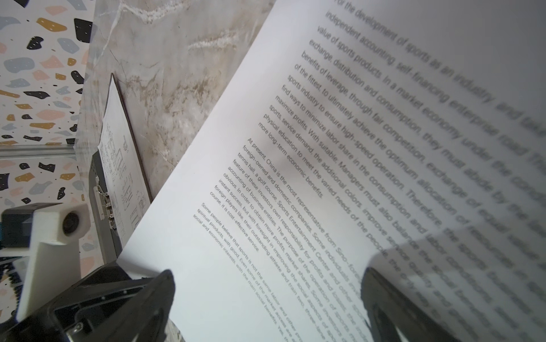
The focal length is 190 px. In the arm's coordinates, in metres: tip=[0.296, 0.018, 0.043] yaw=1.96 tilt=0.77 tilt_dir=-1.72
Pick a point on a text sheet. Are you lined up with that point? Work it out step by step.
Text sheet: pixel (266, 147)
Where the gripper would land if lowered straight down: (300, 251)
Error right in the picture ≈ -0.025 m
Error up in the picture ≈ 0.060 m
Picture right, in the arm's axes = (cos(yaw), sin(yaw)) = (cos(1.96), sin(1.96)) = (-0.379, 0.925)
Picture up, in the arm's axes = (-sin(yaw), cos(yaw)) = (-0.925, -0.379)
Move = error right * picture right + error up * picture up = -0.025 * (-0.379, 0.925) + 0.060 * (-0.925, -0.379) = (-0.046, -0.046) m
Target = tip + move = (0.296, 0.018) + (-0.046, -0.046) = (0.250, -0.028) m
Distance to move = sqrt((-0.046)^2 + (-0.046)^2) = 0.065 m
Lined up (within 0.02 m)? 0.065 >= 0.02, so no
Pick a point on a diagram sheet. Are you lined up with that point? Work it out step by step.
Diagram sheet: pixel (118, 153)
Where the gripper would land if lowered straight down: (300, 251)
Error right in the picture ≈ -0.372 m
Error up in the picture ≈ 0.051 m
Picture right, in the arm's axes = (cos(yaw), sin(yaw)) = (cos(1.96), sin(1.96)) = (-0.379, 0.925)
Picture up, in the arm's axes = (-sin(yaw), cos(yaw)) = (-0.925, -0.379)
Move = error right * picture right + error up * picture up = -0.372 * (-0.379, 0.925) + 0.051 * (-0.925, -0.379) = (0.094, -0.363) m
Target = tip + move = (0.296, 0.018) + (0.094, -0.363) = (0.390, -0.345) m
Distance to move = sqrt(0.094^2 + (-0.363)^2) = 0.375 m
Lined up (within 0.02 m)? 0.375 >= 0.02, so no
